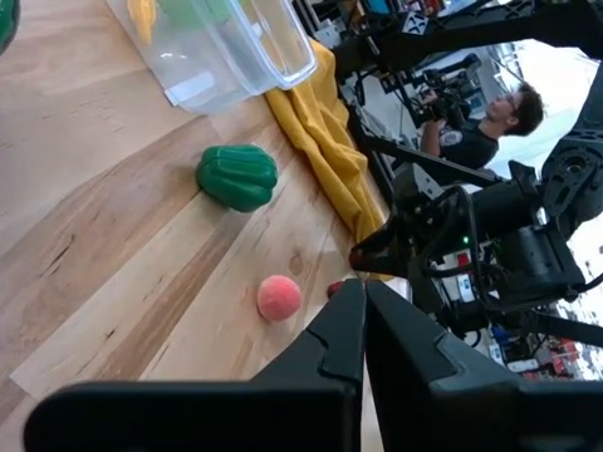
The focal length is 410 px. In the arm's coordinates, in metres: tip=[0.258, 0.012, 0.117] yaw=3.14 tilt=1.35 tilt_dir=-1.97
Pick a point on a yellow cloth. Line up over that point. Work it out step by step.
Yellow cloth: at (309, 111)
Where the gripper would land: (53, 400)
Offset right in the picture ≈ 0.122 m
Offset up in the picture ≈ 0.393 m
Picture right, in the arm's axes = (cos(yaw), sin(yaw)) = (cos(3.14), sin(3.14)) = (-1.000, 0.002)
Picture up, in the arm's axes = (-sin(yaw), cos(yaw)) = (-0.002, -1.000)
Move = offset right * picture right + offset up * picture up = 0.122 * (-1.000, 0.002) + 0.393 * (-0.002, -1.000) = (-0.123, -0.393) m
Goal = tip + move = (0.258, 0.012) + (-0.123, -0.393) = (0.135, -0.381) m
Distance to move = sqrt((-0.123)^2 + (-0.393)^2) = 0.412 m
Lined up to begin with (within 0.02 m)? 0.412 >= 0.02, so no
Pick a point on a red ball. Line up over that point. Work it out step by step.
Red ball: at (278, 294)
Where the gripper would land: (53, 400)
Offset right in the picture ≈ 0.110 m
Offset up in the picture ≈ 0.113 m
Picture right, in the arm's axes = (cos(yaw), sin(yaw)) = (cos(3.14), sin(3.14)) = (-1.000, 0.002)
Picture up, in the arm's axes = (-sin(yaw), cos(yaw)) = (-0.002, -1.000)
Move = offset right * picture right + offset up * picture up = 0.110 * (-1.000, 0.002) + 0.113 * (-0.002, -1.000) = (-0.110, -0.113) m
Goal = tip + move = (0.258, 0.012) + (-0.110, -0.113) = (0.148, -0.101) m
Distance to move = sqrt((-0.110)^2 + (-0.113)^2) = 0.158 m
Lined up to begin with (within 0.02 m)? 0.158 >= 0.02, so no
